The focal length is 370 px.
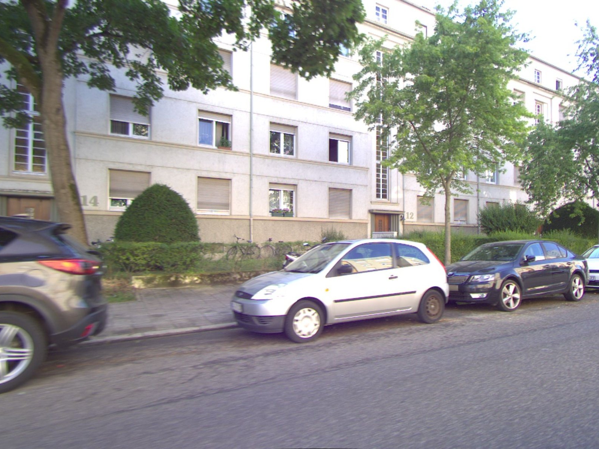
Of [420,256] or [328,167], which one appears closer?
[420,256]

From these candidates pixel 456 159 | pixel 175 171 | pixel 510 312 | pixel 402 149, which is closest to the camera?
pixel 510 312

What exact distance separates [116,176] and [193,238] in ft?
19.9

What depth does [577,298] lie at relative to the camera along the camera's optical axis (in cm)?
842

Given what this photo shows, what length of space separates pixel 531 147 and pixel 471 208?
6.25 meters

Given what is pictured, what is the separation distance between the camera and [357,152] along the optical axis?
21691 millimetres

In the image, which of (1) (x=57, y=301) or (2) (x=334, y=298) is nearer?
(1) (x=57, y=301)

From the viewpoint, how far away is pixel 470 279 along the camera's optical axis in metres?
7.30

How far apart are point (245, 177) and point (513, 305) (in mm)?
13746

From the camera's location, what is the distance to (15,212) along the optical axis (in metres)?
14.8

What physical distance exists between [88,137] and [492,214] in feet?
69.2

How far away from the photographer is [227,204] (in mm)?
18149

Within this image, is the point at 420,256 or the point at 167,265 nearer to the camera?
the point at 420,256

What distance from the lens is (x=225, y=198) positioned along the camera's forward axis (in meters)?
18.1

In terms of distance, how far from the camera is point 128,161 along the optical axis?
1605 cm

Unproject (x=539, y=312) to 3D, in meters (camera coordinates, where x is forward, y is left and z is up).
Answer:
(7.20, -4.89, -1.72)

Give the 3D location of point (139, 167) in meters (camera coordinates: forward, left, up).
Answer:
(16.27, 6.81, 2.33)

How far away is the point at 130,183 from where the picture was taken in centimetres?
1624

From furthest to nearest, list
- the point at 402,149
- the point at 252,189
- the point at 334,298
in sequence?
the point at 252,189
the point at 402,149
the point at 334,298

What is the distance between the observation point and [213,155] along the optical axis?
1773cm

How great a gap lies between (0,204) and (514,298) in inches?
677

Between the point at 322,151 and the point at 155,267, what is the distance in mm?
12818

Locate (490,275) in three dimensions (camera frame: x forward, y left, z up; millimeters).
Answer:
(7256, -3881, -994)
